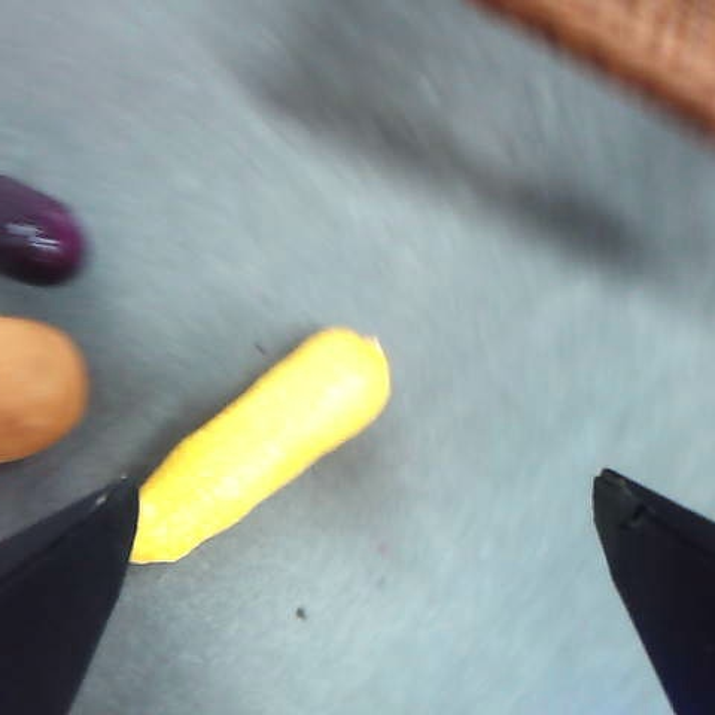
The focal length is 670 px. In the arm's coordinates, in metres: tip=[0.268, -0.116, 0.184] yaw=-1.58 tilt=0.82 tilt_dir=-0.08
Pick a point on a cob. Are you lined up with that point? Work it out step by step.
Cob: pixel (261, 441)
Going straight down, the gripper lands at: (338, 601)
Offset right in the image ≈ -0.034 m
Offset up in the image ≈ 0.056 m
Image right, in the arm's axes = (cos(yaw), sin(yaw)) = (cos(-1.58), sin(-1.58)) = (-0.009, -1.000)
Image up, in the arm's axes = (-sin(yaw), cos(yaw)) = (1.000, -0.009)
Move = offset right × image right + offset up × image up = -0.034 × (-0.009, -1.000) + 0.056 × (1.000, -0.009) = (0.056, 0.033) m
Goal = tip + move = (0.268, -0.116) + (0.056, 0.033) = (0.324, -0.083) m
Length of the move = √(0.056² + 0.033²) = 0.065 m
Lined up (within 0.02 m)? 0.065 ≥ 0.02, so no
